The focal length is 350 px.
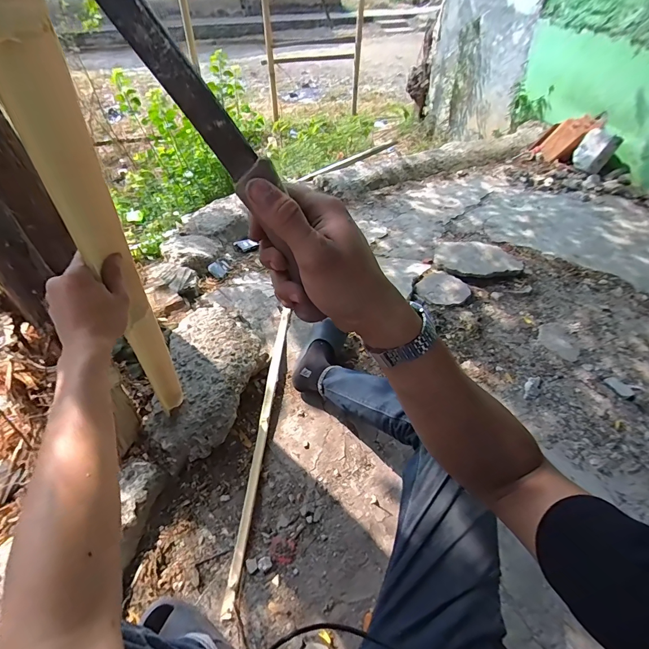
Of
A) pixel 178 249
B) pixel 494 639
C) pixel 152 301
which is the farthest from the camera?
pixel 178 249

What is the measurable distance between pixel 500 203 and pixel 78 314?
228.6cm

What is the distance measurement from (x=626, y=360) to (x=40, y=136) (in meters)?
1.643

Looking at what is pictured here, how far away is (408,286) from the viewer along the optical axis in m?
1.437

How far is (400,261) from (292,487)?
3.542ft

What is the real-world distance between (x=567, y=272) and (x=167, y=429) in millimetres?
1718

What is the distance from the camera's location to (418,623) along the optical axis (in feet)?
1.654

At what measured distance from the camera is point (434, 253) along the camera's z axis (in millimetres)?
1613

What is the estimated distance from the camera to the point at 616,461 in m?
1.013

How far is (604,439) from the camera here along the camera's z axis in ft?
3.462

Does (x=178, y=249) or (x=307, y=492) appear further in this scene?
(x=178, y=249)

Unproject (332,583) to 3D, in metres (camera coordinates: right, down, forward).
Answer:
(0.017, 0.592, 0.810)

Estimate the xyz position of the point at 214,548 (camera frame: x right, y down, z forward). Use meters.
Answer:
(-0.259, 0.526, 0.829)

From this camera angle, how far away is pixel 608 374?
120.3 centimetres

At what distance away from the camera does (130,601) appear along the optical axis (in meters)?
0.750

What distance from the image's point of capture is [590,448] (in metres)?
1.030

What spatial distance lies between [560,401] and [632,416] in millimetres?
222

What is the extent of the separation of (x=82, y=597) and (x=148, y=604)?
0.662m

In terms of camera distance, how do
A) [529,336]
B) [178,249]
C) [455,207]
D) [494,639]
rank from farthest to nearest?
[455,207] > [178,249] > [529,336] > [494,639]

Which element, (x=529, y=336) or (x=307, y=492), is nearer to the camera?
(x=307, y=492)

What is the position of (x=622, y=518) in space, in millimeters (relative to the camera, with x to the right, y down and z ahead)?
(240, 156, 285)

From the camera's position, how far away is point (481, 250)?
1589mm

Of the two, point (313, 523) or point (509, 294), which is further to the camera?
point (509, 294)
